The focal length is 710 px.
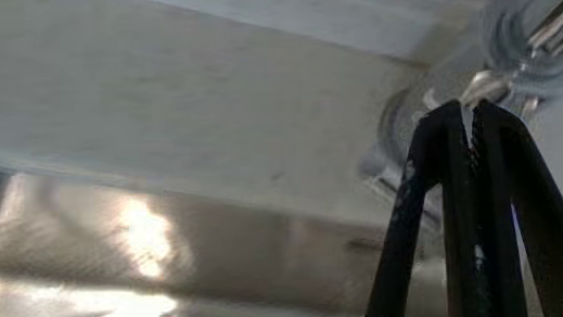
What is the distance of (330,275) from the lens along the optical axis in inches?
17.09

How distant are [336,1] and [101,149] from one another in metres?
0.137

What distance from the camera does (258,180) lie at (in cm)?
34.8

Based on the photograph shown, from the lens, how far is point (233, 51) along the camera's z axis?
1.245ft

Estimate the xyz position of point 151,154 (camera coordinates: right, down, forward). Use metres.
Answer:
(-0.059, -0.002, 0.345)

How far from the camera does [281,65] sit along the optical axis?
38.1 cm

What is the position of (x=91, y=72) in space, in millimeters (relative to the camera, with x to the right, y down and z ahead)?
(-88, -41, 359)

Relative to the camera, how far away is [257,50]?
15.05 inches

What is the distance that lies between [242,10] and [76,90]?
9.4 centimetres

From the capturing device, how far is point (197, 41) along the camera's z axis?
0.379m

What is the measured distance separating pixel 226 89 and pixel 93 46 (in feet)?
0.216

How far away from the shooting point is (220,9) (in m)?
0.385

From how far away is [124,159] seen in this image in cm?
34.1

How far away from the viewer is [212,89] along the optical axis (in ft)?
1.206

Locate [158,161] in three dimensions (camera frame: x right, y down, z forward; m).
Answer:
(-0.055, 0.001, 0.344)
